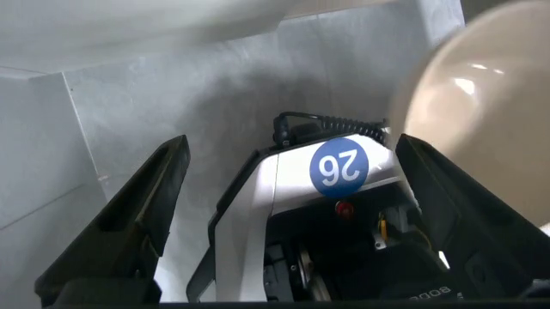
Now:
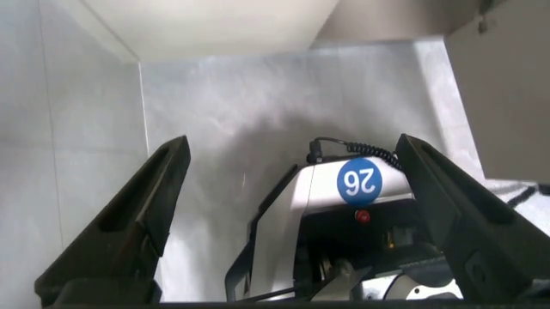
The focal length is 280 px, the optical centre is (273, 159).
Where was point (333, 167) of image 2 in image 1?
[305, 153]
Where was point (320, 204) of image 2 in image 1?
[290, 200]
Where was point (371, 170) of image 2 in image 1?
[354, 152]
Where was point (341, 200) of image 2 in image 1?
[317, 192]
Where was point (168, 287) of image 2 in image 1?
hidden
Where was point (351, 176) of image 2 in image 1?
[327, 162]
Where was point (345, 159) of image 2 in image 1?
[321, 140]
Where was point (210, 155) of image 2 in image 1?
[163, 134]
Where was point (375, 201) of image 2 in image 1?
[359, 189]
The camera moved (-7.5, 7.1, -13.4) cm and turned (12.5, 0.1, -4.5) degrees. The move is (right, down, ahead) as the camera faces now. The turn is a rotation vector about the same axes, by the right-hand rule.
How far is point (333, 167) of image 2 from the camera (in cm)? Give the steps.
Match in image 1: (305, 153)
Lens distortion: small
With the camera's turn undone = (305, 153) rotated by (-12.5, -0.1, 4.5) degrees = (303, 217)
Shift in y = 217 - 167 = 50 px
Pixels from centre = 217 - 159 = 58 px
Depth = (focal length · move down - pixels from centre · move ahead) / shift = (280 · 7.1 - 58 · (-13.4)) / 50 = (1988 - (-777.2)) / 50 = 2765.2 / 50 = 55.3 cm
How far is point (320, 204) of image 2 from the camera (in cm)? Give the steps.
Match in image 1: (290, 200)
Lens distortion: small
With the camera's turn undone = (290, 200) rotated by (-12.5, -0.1, 4.5) degrees = (285, 267)
Shift in y = 267 - 204 = 63 px
Pixels from centre = 267 - 159 = 108 px
Depth = (focal length · move down - pixels from centre · move ahead) / shift = (280 · 7.1 - 108 · (-13.4)) / 63 = (1988 - (-1447.2)) / 63 = 3435.2 / 63 = 54.5 cm
